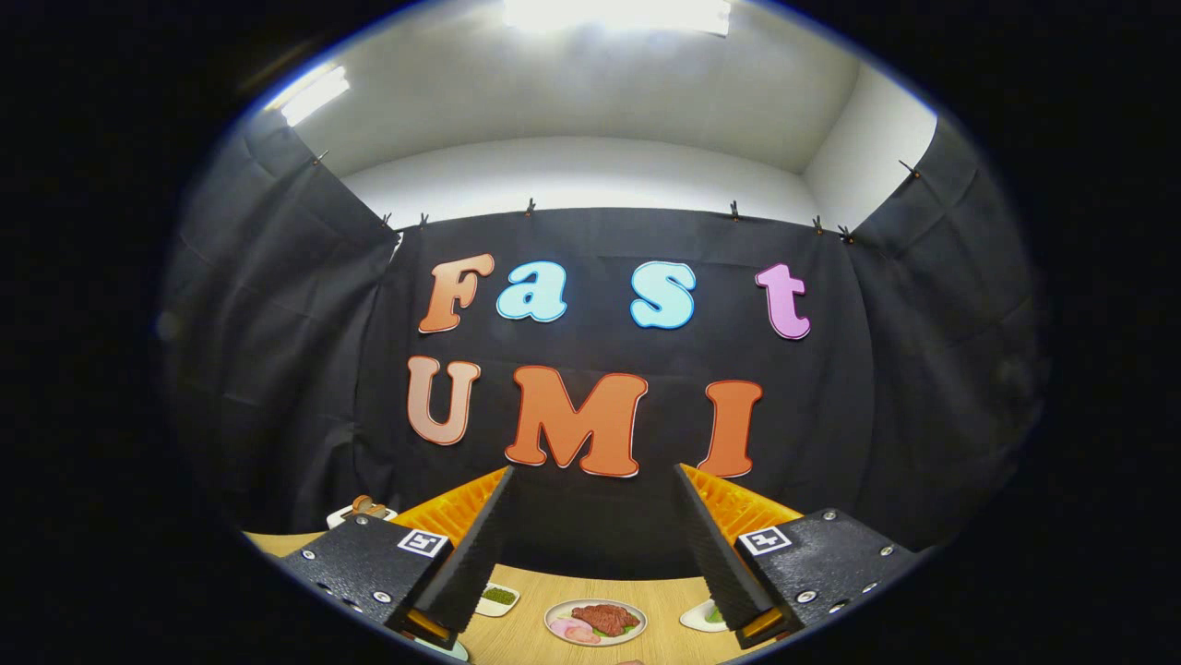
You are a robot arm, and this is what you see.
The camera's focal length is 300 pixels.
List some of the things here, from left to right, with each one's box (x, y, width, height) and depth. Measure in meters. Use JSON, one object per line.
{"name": "orange letter", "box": [407, 356, 74, 89], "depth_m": 0.853}
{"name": "orange letter", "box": [419, 253, 76, 80], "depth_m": 0.938}
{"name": "light blue letter", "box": [496, 261, 71, 61], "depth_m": 0.880}
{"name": "orange letter", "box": [506, 366, 142, 112], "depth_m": 0.748}
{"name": "light blue letter", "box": [630, 261, 66, 68], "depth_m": 0.837}
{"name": "orange letter", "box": [697, 381, 66, 97], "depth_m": 0.727}
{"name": "purple letter", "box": [756, 263, 54, 76], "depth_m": 0.805}

